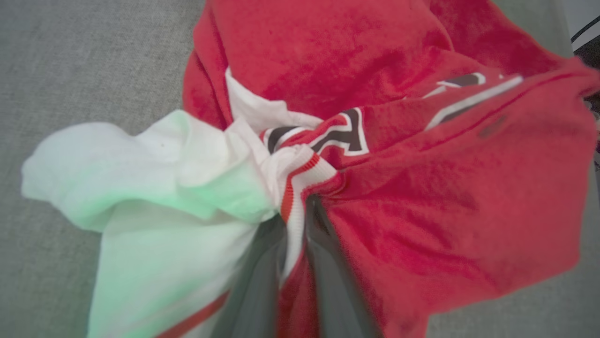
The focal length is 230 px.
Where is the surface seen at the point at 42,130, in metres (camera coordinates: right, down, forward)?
(-0.114, -0.015, 0.097)

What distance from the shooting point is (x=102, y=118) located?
0.320 feet

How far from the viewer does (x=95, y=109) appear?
9.9 centimetres

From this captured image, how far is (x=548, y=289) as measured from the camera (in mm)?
101

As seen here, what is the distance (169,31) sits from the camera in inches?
4.27

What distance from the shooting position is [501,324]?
9.5 centimetres

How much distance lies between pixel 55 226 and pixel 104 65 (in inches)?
2.88

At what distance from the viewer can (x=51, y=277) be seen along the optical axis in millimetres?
83

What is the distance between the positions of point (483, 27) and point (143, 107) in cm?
18.6

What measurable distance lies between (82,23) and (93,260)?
11.6 cm

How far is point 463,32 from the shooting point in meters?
0.130

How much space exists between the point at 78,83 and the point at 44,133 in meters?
0.027

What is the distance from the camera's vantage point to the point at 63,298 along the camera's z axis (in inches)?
3.21

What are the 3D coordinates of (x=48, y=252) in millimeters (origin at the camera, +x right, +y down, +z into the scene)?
(-99, 35, 85)

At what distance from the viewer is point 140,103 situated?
0.326 ft

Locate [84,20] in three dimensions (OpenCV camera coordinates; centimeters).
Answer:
(-11.0, -7.3, 11.1)
